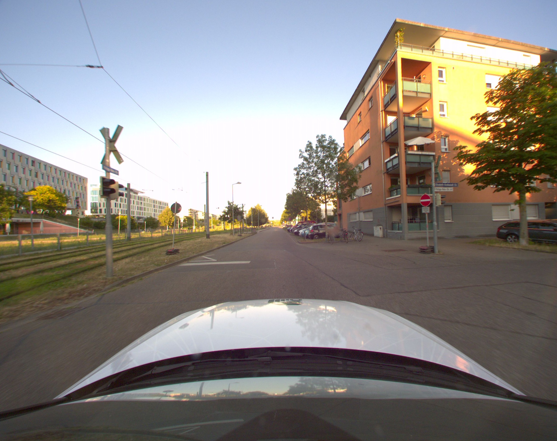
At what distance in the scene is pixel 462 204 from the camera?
16716mm

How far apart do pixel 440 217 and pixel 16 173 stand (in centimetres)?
11174

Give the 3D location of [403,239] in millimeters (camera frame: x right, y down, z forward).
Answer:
(9695, 1434, 15994)

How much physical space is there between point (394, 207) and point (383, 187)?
6.45ft

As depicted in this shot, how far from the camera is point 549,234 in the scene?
11.2 meters

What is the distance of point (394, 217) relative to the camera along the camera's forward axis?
1850 centimetres

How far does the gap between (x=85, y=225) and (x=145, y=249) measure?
72672mm

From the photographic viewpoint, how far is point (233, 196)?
2897 centimetres

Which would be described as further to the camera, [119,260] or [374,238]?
[374,238]

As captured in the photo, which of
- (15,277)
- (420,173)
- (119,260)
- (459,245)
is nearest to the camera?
(15,277)

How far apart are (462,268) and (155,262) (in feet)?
37.5

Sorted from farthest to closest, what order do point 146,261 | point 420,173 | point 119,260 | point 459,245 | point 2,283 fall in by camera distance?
point 420,173, point 459,245, point 119,260, point 146,261, point 2,283

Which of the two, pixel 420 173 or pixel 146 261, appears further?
pixel 420 173

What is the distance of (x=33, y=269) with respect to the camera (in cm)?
792

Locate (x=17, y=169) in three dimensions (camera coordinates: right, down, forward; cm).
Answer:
(-8516, -1634, 6966)

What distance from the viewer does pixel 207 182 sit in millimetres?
24010

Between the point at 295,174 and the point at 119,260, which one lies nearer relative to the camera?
the point at 119,260

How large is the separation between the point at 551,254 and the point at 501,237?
16.7 ft

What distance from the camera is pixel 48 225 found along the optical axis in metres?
59.5

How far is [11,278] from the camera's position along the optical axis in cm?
666

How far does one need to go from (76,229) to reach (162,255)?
7479 centimetres

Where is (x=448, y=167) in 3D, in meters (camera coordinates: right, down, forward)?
(13.73, -4.20, 16.59)

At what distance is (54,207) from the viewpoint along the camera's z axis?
199 ft
